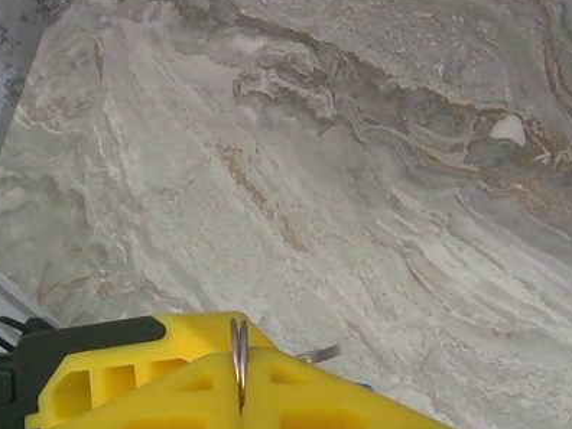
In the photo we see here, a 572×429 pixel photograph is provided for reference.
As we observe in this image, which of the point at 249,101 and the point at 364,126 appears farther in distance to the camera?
the point at 249,101

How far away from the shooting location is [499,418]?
0.359 meters

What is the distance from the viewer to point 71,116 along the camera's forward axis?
58.5 centimetres

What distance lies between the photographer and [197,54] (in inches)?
20.00

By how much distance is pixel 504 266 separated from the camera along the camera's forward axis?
0.366 meters

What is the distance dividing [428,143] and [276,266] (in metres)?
0.145

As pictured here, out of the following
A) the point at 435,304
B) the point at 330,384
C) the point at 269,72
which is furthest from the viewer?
the point at 269,72

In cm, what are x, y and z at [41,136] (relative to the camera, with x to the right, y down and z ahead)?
(-27.5, -8.7, 60.6)

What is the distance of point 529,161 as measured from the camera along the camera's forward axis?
36.5 centimetres

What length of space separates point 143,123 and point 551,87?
0.347 meters

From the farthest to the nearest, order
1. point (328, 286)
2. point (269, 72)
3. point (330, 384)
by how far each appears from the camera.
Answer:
point (269, 72)
point (328, 286)
point (330, 384)

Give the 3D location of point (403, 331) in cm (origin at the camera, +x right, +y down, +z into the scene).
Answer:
(7.7, 7.7, 39.1)

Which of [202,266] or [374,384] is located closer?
[374,384]

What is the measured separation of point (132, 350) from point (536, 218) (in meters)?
0.297

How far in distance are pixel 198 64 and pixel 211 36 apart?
28 mm

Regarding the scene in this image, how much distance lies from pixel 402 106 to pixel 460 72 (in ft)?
0.145

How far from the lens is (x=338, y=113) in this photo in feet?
1.415

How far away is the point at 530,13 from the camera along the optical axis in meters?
0.373

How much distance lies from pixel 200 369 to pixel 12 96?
71.5cm

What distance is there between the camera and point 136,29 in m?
0.552

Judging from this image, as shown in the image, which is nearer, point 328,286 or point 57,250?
point 328,286

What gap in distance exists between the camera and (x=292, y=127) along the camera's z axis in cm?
45.0

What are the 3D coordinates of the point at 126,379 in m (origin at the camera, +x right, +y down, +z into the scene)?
(-0.038, 0.039, 0.135)
